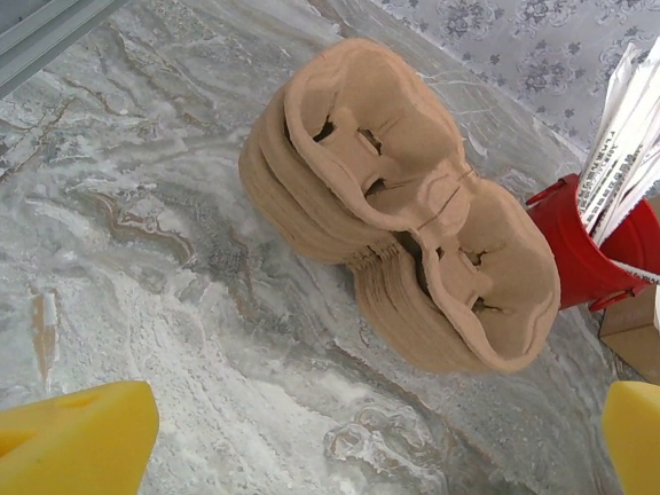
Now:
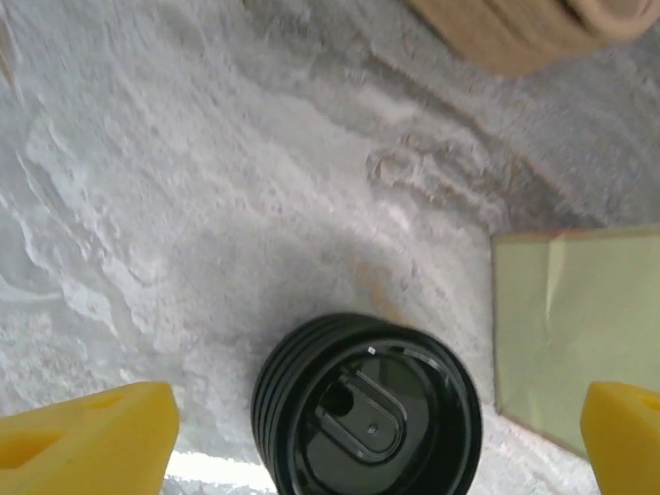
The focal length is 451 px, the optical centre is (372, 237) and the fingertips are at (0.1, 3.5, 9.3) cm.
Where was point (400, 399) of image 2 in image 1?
out of view
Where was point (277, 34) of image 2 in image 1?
[262, 331]
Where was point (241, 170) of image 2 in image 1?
[216, 449]
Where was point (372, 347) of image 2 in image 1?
out of view
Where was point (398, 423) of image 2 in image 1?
out of view
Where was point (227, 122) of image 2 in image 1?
[211, 405]
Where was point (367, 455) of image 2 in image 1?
out of view
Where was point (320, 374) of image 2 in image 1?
out of view
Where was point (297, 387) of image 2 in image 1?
out of view
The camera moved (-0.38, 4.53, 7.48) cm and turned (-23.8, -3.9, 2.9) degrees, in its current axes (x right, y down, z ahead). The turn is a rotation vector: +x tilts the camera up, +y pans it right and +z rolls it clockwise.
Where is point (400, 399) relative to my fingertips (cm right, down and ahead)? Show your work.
In image 1: out of view, so can't triangulate
Depth by eye ≈ 20.8 cm
Right of the camera = (x − centre x) × depth ÷ focal length = (400 − 372) × 20.8 ÷ 451 = 1.3 cm
Down from the camera = (y − centre y) × depth ÷ focal length = (399 − 237) × 20.8 ÷ 451 = 7.5 cm
Offset = (right, down, depth) − fingertips = (1.3, 7.5, 20.8) − (0.1, 3.5, 9.3) = (1.2, 4.0, 11.5) cm
Is that point where the fingertips would close? no
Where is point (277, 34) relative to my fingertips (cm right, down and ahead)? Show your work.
In image 1: (262, 331)
Lens distortion: small
Without the rotation = (262, 331) rotated by (23.8, 3.9, -2.9) degrees = (295, 146)
Disparity in y = 146 − 34 = 112 px
Pixels from centre = 146 − 237 = -91 px
Depth = (focal length × move down − pixels from centre × move ahead) ÷ disparity = (451 × 4.53 − (-91) × 7.48) ÷ 112 = (2043.03 − (-680.68)) ÷ 112 = 2723.71 ÷ 112 = 24.3 cm
Right of the camera = (x − centre x) × depth ÷ focal length = (277 − 372) × 24.3 ÷ 451 = -5.1 cm
Down from the camera = (y − centre y) × depth ÷ focal length = (34 − 237) × 24.3 ÷ 451 = -10.9 cm
Offset = (right, down, depth) − fingertips = (-5.1, -10.9, 24.3) − (0.1, 3.5, 9.3) = (-5.2, -14.4, 15.0) cm
Is that point where the fingertips would close? no
